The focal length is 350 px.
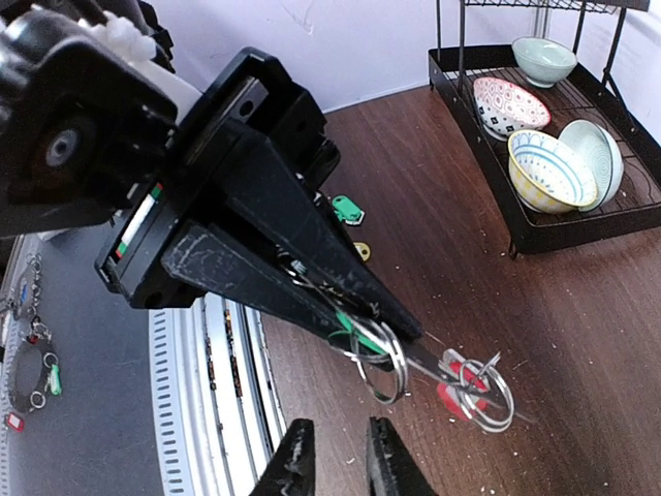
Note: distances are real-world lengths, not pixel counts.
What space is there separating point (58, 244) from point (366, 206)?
0.588 meters

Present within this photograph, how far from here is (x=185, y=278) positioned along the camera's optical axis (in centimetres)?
10.0

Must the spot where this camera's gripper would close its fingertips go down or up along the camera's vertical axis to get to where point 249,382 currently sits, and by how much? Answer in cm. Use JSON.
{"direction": "down", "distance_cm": 9.2}

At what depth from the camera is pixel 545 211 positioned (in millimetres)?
347

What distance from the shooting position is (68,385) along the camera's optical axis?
36.8cm

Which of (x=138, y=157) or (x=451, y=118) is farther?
(x=451, y=118)

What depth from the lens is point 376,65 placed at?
0.596m

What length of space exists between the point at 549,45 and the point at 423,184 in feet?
1.273

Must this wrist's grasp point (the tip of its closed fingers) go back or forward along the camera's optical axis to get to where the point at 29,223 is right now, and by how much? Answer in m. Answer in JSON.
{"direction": "back", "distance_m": 0.044}

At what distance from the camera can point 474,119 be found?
0.409 meters

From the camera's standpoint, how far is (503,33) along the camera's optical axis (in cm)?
60.1

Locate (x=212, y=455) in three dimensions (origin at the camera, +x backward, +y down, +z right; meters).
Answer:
(-0.303, 0.217, -0.127)

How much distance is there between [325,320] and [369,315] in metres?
0.013

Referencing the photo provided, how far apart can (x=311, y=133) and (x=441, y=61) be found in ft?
1.744

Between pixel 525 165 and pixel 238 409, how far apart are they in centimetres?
44.2

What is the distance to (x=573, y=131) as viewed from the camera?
1.172ft

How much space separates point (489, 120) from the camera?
0.408 metres

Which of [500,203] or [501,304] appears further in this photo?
[500,203]

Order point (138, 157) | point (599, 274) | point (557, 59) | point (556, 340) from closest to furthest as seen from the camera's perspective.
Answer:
point (138, 157) → point (556, 340) → point (599, 274) → point (557, 59)

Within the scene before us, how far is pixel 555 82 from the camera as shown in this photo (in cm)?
48.1

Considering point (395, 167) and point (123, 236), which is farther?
point (395, 167)

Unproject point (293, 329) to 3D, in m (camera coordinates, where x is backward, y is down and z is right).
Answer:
(-0.373, 0.092, -0.045)

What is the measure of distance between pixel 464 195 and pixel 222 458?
42.0 cm

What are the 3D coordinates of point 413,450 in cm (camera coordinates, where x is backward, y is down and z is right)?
(-28.1, 18.9, 7.3)

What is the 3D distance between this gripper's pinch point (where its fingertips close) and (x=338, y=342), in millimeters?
27

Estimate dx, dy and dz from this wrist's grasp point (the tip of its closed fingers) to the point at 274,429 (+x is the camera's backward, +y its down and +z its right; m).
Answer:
(-0.222, 0.129, -0.062)

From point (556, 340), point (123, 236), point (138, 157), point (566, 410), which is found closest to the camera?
point (138, 157)
